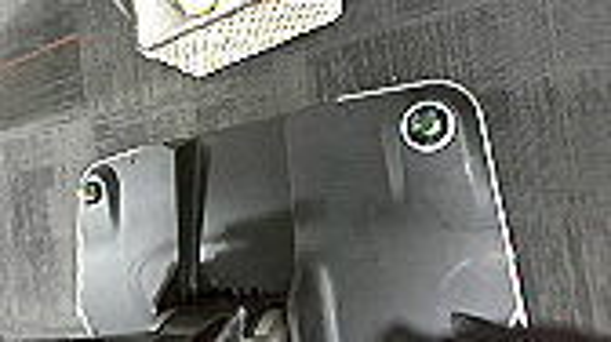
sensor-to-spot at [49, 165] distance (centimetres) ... 102.1
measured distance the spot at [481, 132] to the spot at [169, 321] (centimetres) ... 42.8
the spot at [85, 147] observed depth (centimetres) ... 95.6
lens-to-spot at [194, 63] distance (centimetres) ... 71.5
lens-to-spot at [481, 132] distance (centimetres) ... 32.7
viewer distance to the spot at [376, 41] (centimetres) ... 63.4
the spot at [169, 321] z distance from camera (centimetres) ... 40.1
